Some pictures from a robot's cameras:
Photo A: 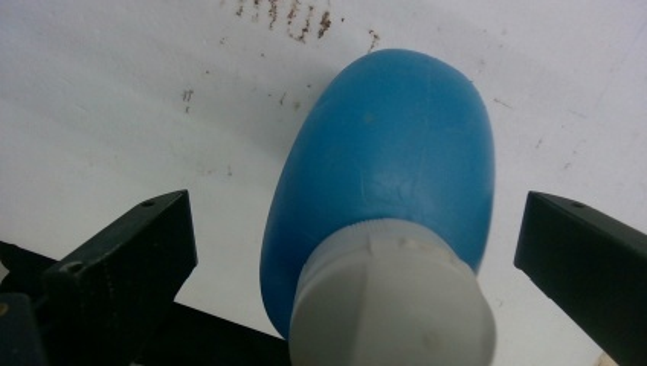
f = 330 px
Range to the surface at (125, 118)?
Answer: 23.1 cm.
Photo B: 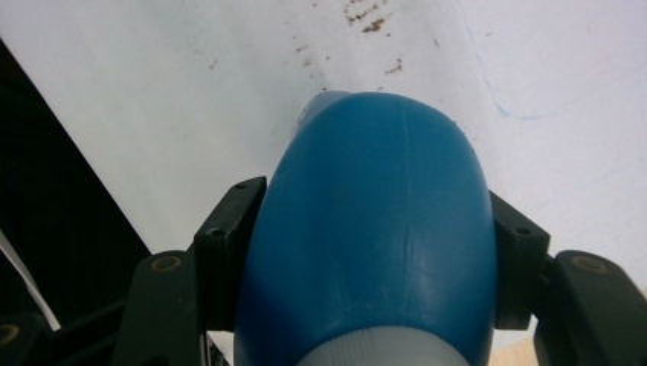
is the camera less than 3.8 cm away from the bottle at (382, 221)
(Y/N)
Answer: N.
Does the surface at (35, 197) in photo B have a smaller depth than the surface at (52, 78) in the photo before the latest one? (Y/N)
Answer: N.
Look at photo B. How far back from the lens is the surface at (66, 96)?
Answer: 24.0 cm.
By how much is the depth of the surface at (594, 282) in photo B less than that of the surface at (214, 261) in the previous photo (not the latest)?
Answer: 19.3 cm.
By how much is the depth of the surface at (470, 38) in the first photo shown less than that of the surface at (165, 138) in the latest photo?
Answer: 3.7 cm.
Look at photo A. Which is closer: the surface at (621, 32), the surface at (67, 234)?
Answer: The surface at (621, 32).
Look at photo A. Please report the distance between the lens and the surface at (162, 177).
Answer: 24.2 cm.
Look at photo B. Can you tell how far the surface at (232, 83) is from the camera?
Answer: 24.3 cm.
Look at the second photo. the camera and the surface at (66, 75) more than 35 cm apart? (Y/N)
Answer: N.
